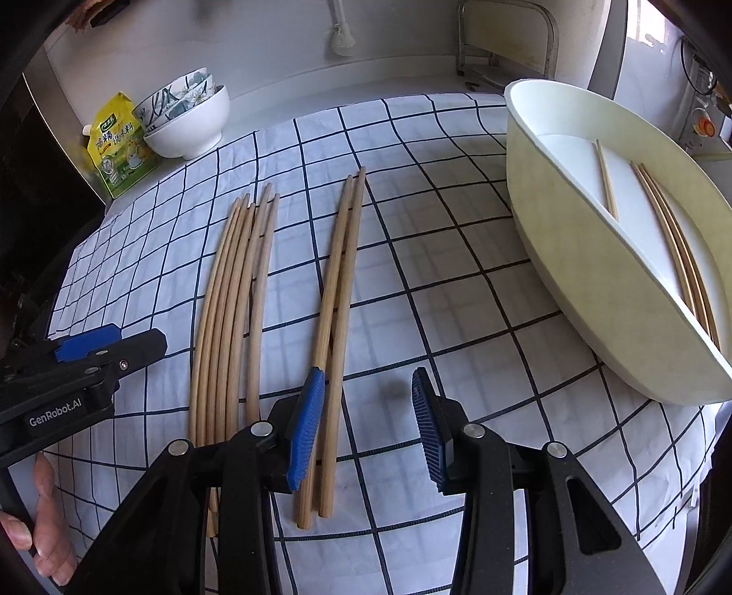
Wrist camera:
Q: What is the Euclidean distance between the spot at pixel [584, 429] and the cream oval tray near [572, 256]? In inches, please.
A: 3.5 in
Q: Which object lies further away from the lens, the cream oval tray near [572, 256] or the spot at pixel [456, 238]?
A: the spot at pixel [456, 238]
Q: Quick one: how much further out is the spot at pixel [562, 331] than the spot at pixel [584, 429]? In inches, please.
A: 1.1 in
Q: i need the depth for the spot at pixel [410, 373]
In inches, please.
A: 5.3 in
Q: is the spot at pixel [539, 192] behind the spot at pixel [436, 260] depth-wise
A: no
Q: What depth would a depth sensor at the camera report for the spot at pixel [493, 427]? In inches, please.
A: 4.6 in
